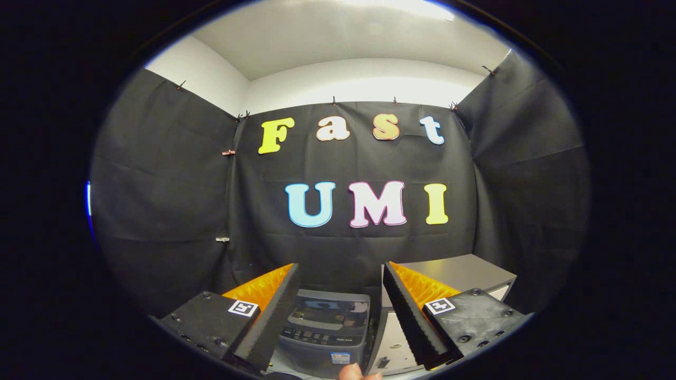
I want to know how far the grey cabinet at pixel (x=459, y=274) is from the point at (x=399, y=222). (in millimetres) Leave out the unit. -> 665
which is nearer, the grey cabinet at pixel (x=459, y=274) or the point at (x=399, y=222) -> grey cabinet at pixel (x=459, y=274)
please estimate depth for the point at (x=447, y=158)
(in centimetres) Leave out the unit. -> 103.2
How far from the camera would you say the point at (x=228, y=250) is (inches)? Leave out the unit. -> 38.2
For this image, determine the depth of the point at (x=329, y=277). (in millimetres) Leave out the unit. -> 984
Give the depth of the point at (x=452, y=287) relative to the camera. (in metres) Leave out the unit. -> 0.299
